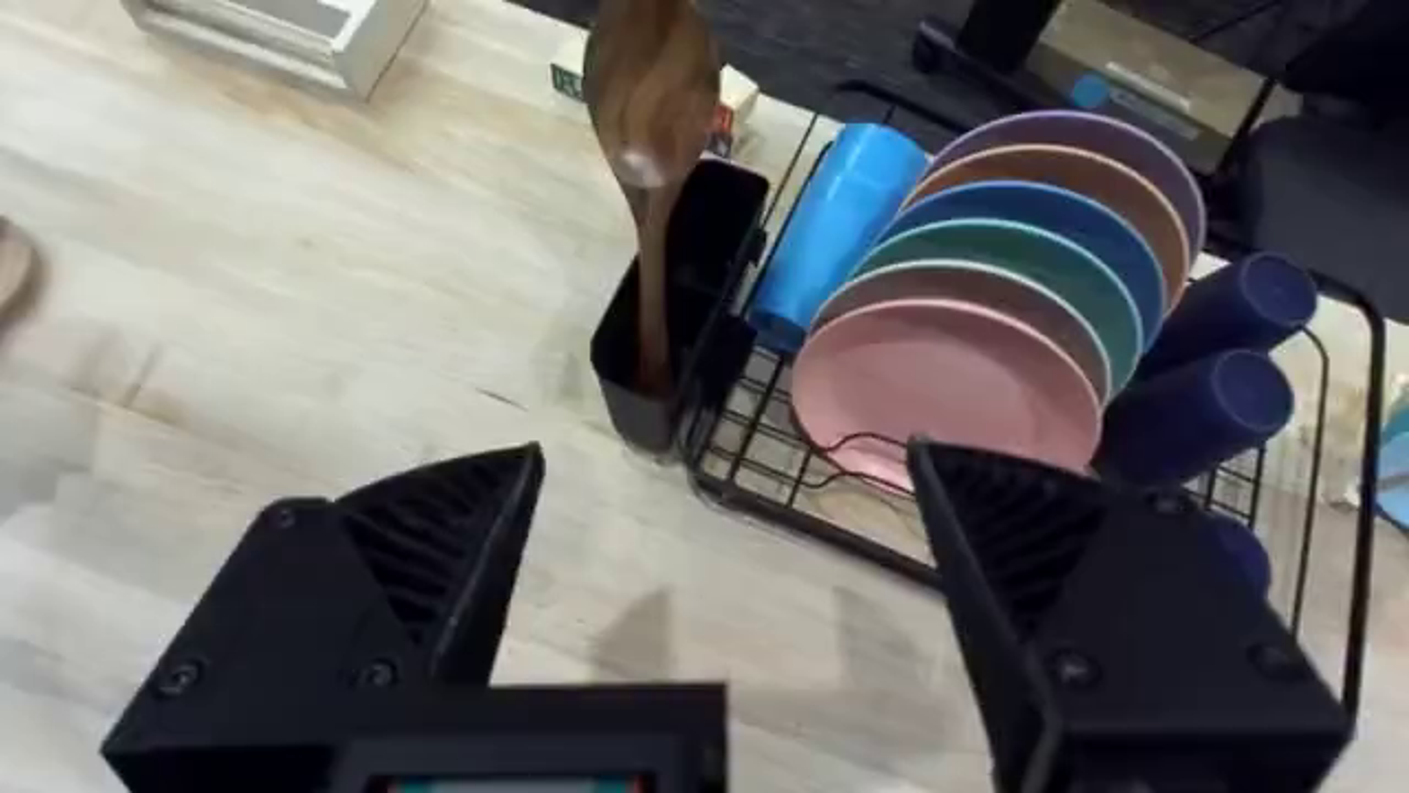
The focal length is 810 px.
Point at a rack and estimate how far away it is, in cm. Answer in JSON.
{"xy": [765, 474], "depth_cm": 53.7}
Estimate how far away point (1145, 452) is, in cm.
51.4
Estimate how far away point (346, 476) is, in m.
0.505
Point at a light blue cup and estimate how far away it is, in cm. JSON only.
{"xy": [872, 164], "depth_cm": 52.6}
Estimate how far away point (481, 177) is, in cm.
59.4
